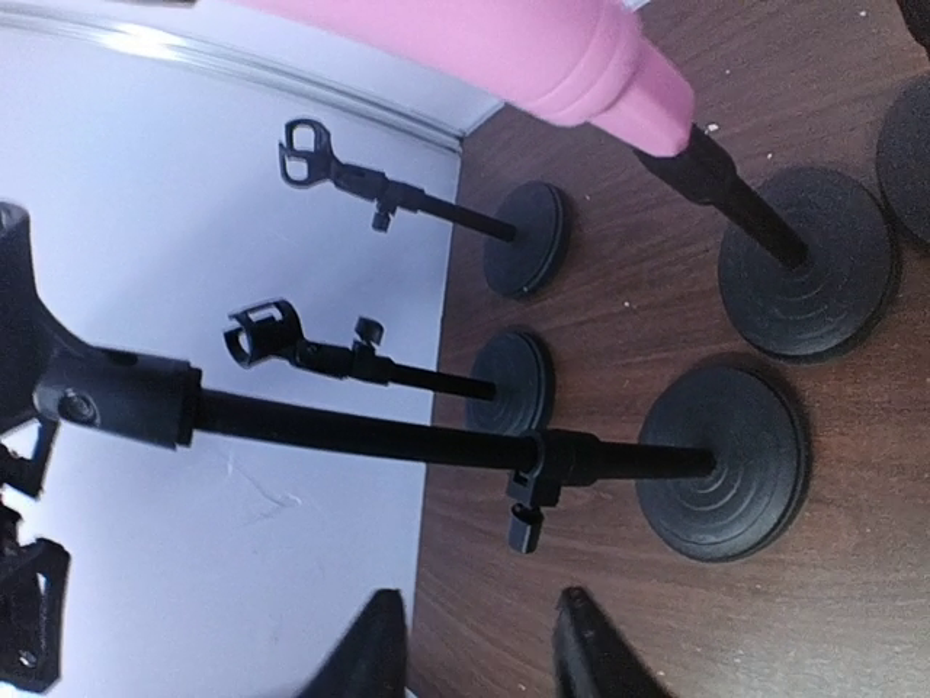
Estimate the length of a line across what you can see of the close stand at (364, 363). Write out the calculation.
Physical span ≈ 24.8 cm
Edges: (227, 345), (554, 388)
Apparent span = √((554 − 227)² + (388 − 345)²) = 330 px
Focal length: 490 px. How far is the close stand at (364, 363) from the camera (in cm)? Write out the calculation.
Distance = focal length × physical span / apparent span = 490 × 24.8 / 330 = 36.8 cm
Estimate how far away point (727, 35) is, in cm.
28.5
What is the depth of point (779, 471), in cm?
20.6
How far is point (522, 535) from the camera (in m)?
0.167
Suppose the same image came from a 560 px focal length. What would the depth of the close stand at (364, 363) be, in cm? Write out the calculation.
Distance = focal length × physical span / apparent span = 560 × 24.8 / 330 = 42.1 cm
